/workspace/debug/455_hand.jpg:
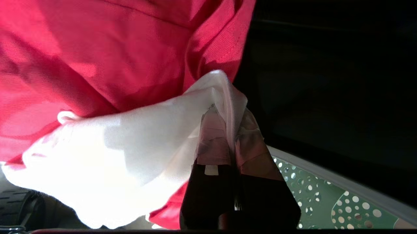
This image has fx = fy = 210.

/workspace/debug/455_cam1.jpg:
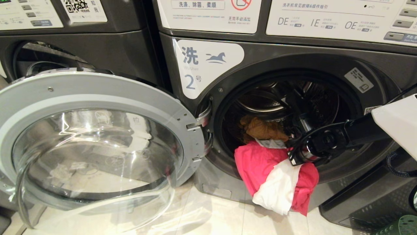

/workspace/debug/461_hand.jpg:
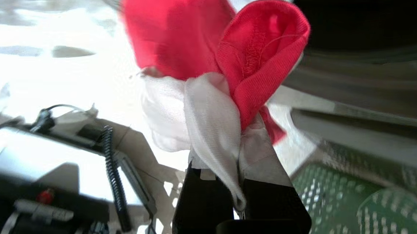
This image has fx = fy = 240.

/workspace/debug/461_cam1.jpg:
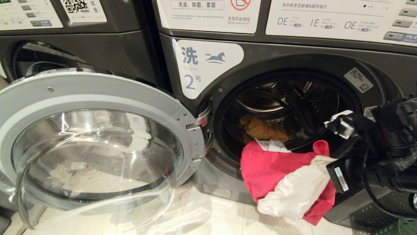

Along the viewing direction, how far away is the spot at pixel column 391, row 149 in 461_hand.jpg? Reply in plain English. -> I'd estimate 417mm.
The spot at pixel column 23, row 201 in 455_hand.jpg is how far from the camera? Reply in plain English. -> Depth: 452mm.
